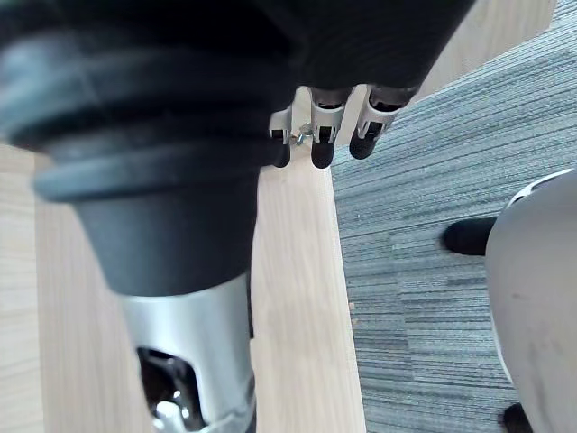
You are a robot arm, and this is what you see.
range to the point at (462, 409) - 20in
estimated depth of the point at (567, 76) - 17in
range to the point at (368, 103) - 5in
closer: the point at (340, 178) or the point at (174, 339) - the point at (174, 339)
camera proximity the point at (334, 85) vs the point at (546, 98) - the point at (334, 85)
